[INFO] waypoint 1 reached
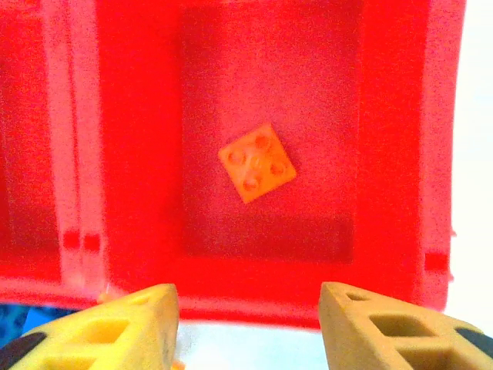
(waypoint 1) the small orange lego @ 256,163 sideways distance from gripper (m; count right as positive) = 0.006
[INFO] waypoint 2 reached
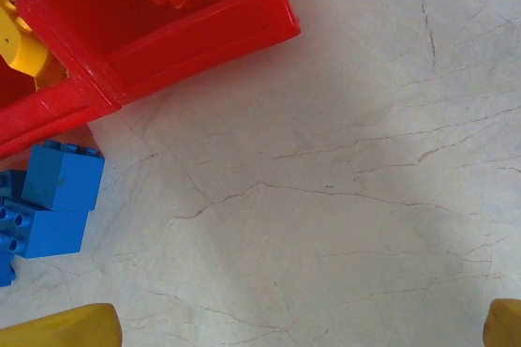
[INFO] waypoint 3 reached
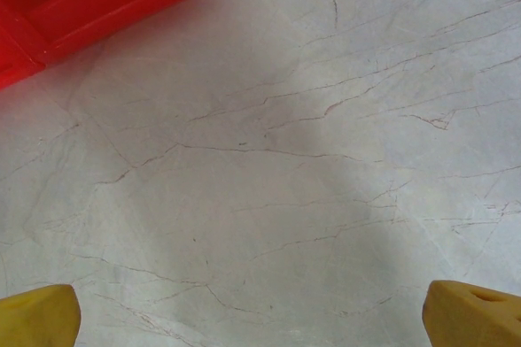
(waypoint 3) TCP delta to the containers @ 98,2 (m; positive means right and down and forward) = [-0.081, -0.072, 0.141]
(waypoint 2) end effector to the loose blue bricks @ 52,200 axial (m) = 0.137
